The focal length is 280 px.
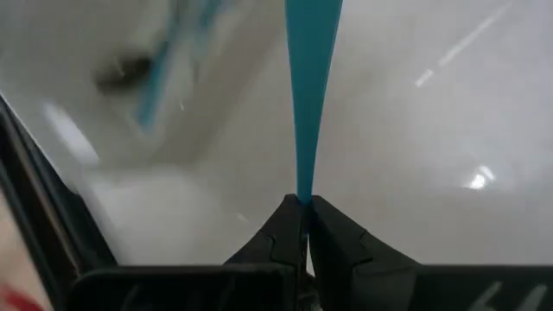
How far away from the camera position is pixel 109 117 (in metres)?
0.249

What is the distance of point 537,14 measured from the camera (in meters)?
0.151

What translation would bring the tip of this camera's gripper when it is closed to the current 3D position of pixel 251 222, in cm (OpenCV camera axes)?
(-3.1, 2.8, 9.7)

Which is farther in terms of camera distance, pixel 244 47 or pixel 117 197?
pixel 117 197

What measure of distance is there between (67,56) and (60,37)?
15 millimetres

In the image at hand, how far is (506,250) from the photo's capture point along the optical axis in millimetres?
152

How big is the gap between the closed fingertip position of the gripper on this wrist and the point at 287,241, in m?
0.042

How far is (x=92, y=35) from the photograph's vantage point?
0.783 ft

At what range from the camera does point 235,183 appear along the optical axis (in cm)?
21.2

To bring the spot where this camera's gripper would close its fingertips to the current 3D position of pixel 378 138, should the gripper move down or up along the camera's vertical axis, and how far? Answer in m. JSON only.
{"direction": "up", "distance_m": 0.031}

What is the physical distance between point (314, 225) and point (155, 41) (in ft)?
0.755

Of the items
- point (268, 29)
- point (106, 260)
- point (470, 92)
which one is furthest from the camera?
point (106, 260)

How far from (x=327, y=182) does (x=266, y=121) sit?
6.2cm

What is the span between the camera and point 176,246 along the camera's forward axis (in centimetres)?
23.0

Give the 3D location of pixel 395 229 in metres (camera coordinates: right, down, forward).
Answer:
(0.072, 0.044, 0.172)

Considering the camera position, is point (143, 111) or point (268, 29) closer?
point (268, 29)

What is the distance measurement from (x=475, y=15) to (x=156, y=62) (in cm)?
23.3

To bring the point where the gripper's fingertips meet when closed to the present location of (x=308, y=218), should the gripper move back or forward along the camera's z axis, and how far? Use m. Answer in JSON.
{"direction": "back", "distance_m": 0.020}

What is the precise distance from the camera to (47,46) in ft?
0.737

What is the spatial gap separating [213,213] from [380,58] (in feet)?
0.533

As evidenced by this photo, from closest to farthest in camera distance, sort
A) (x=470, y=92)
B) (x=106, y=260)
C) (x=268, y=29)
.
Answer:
(x=470, y=92), (x=268, y=29), (x=106, y=260)

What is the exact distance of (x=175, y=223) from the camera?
0.230 metres

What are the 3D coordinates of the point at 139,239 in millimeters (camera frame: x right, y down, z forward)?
(-122, 72, 244)

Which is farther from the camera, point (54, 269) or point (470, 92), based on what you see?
point (54, 269)

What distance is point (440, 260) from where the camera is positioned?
0.533ft

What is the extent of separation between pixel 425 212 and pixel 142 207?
22.1cm

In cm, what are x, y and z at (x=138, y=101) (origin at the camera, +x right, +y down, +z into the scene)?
(-12.4, -5.0, 24.6)
